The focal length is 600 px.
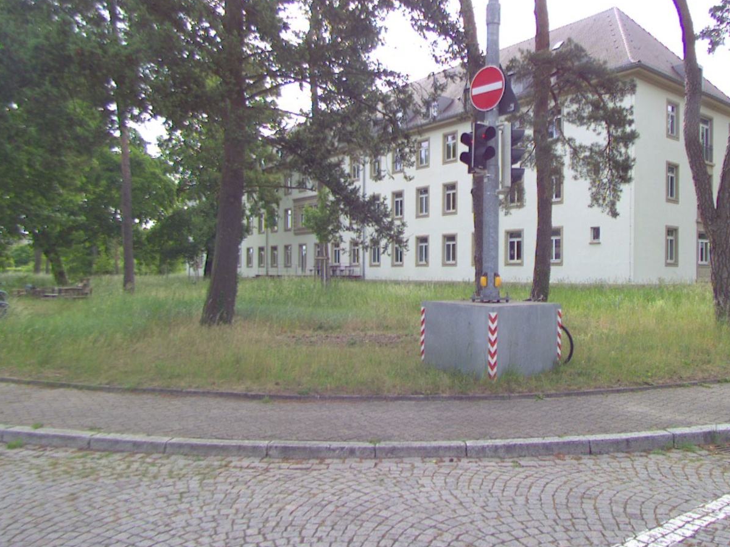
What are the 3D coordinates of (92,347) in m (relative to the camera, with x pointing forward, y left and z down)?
(10.22, 4.39, 1.15)

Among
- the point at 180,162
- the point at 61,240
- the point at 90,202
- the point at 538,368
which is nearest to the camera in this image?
the point at 538,368

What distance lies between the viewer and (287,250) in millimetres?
61603

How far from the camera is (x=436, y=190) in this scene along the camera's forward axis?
142 ft

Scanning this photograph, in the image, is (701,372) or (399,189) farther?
(399,189)

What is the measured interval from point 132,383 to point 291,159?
755cm

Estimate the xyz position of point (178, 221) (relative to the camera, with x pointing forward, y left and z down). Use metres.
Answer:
(54.86, 16.23, -4.38)

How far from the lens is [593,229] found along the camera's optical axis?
32.7 metres

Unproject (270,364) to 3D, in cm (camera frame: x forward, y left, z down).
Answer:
(851, 129, 121)

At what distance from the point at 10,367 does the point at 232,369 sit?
3.33m

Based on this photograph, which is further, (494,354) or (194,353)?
(194,353)

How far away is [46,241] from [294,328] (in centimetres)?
3439

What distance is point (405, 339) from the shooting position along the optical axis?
11289 millimetres

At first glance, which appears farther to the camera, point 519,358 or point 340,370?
point 340,370

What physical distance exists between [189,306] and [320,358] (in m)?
7.87

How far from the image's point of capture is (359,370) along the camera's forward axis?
26.5ft

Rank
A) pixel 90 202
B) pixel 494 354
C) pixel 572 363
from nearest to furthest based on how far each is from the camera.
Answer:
pixel 494 354 → pixel 572 363 → pixel 90 202

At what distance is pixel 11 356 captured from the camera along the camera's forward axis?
9.51m

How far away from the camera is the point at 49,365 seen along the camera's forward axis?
8964 mm

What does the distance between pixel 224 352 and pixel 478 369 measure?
382 cm

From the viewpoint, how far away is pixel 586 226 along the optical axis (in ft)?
108

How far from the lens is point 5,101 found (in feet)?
28.1

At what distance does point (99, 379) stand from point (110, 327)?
4.35 metres
